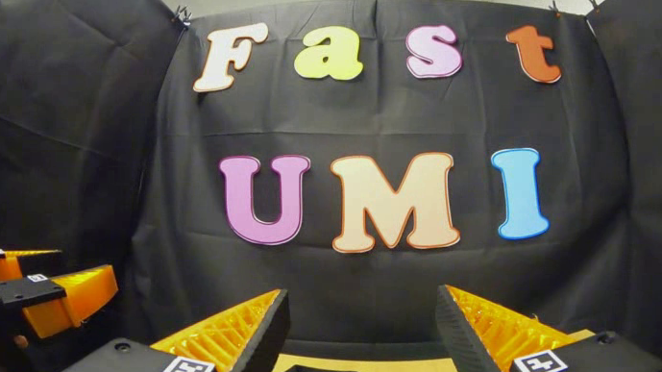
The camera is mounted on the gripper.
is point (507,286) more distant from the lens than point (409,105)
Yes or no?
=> no
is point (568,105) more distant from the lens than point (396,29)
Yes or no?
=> no
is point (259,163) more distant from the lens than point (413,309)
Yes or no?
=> yes
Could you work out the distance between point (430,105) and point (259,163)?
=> ~57.3 centimeters
